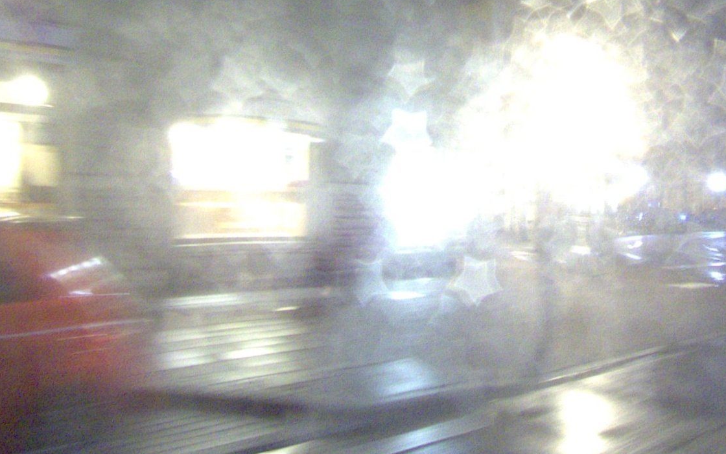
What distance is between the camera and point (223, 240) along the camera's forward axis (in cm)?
1056

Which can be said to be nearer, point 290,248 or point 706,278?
point 290,248

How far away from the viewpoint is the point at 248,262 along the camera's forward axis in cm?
1057

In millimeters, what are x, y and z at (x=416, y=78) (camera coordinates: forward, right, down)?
(12234, 1025, -2739)

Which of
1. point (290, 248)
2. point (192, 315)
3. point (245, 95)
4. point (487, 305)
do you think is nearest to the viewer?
point (192, 315)

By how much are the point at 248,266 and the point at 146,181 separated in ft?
6.68

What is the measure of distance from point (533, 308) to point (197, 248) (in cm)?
513

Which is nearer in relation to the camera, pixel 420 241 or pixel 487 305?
pixel 487 305

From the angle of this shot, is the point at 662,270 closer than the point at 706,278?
No

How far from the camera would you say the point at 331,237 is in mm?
11343

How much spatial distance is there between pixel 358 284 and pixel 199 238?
8.68 ft

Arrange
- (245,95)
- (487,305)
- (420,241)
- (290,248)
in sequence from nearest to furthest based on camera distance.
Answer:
(487,305), (245,95), (290,248), (420,241)

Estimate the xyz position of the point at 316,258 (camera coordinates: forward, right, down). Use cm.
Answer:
(1120, -79, 53)

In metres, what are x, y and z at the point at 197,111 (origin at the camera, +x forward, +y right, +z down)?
(9.52, -2.42, -1.63)

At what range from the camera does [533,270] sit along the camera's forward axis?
13.2 m

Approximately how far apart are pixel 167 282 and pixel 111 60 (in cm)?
323

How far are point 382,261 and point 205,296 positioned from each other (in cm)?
388

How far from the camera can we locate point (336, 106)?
448 inches

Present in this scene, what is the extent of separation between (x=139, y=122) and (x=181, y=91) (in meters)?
0.81

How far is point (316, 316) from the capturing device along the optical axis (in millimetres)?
7941

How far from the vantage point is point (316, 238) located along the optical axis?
11217mm

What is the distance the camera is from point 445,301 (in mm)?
9023

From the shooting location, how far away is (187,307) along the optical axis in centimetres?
819
